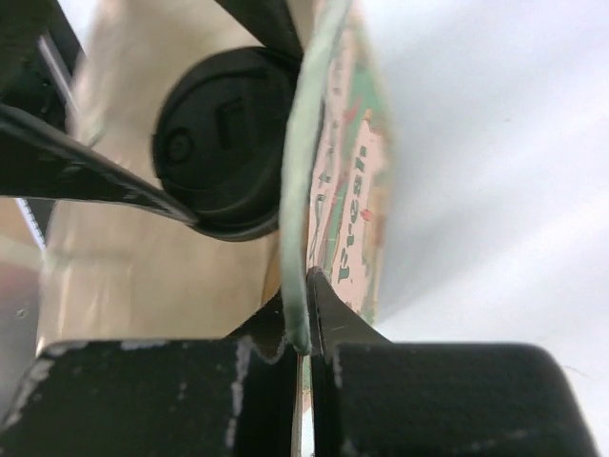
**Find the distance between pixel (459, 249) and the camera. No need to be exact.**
0.40m or so.

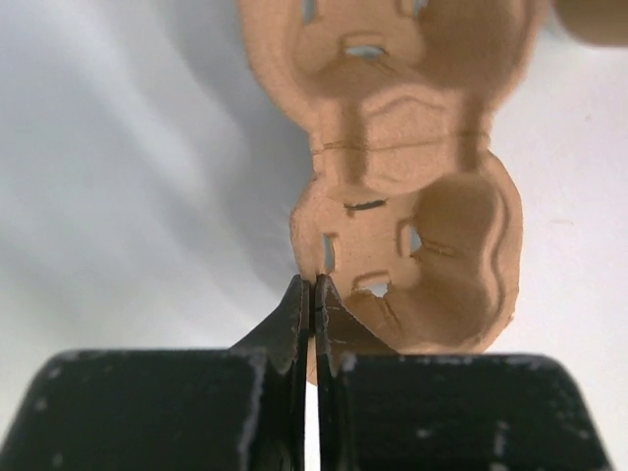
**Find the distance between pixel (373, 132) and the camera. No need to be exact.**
0.13m or so.

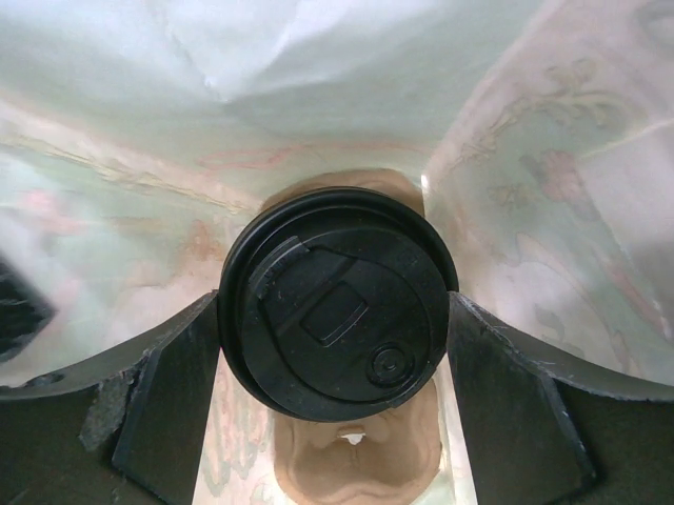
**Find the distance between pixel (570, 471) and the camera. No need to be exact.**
0.07m or so.

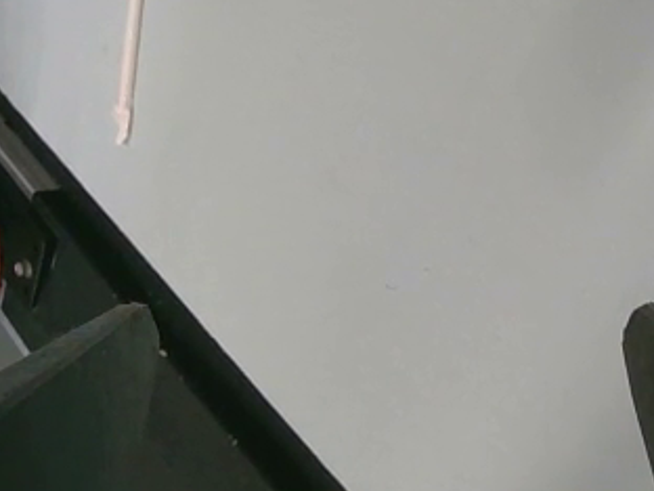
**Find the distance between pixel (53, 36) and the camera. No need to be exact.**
0.57m or so.

